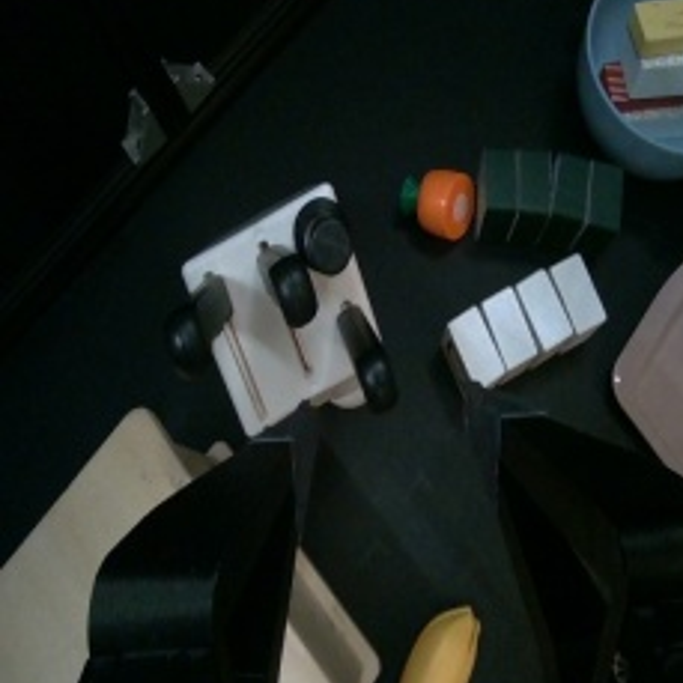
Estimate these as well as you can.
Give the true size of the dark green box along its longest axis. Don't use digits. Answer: nine centimetres
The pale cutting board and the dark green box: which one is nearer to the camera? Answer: the pale cutting board
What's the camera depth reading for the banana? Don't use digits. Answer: twenty-five centimetres
